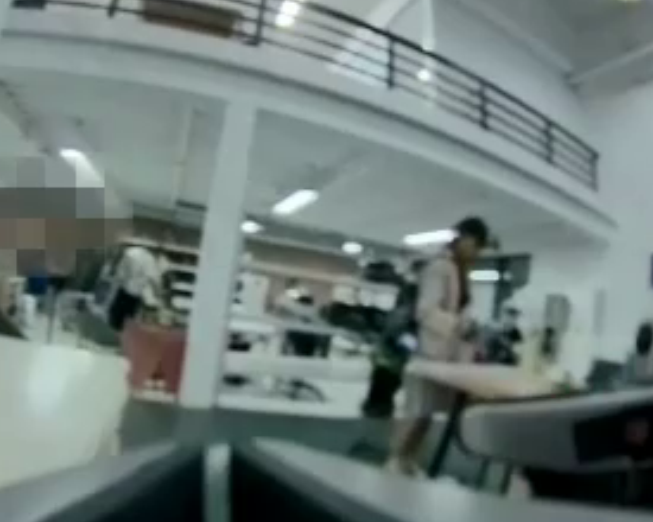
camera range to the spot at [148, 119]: 2.90 m
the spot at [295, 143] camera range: 3.33 m
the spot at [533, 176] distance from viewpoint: 4.07 m
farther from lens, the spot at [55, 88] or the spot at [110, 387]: the spot at [55, 88]
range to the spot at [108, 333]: 2.59 m
